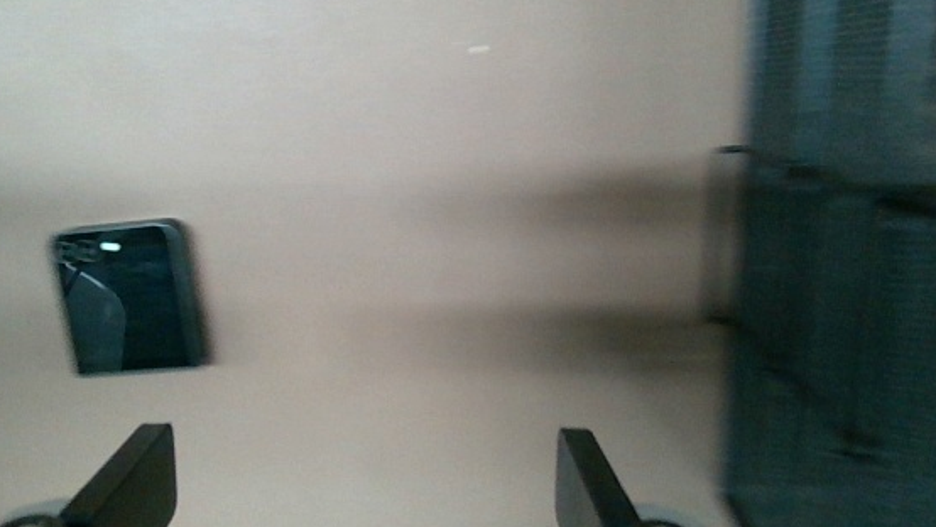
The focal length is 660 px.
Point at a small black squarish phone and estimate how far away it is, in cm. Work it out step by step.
Position in the image: (129, 299)
Edges: (119, 223), (140, 370)
Span in the image = sqrt((140 - 119)^2 + (370 - 223)^2) = 148 px
Actual span: about 8.3 cm
Distance = focal length * actual span / span in the image = 660 * 8.3 / 148 = 37.0 cm
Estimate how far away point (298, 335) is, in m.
0.363
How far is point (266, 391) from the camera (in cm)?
37.1
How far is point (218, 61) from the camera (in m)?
0.338
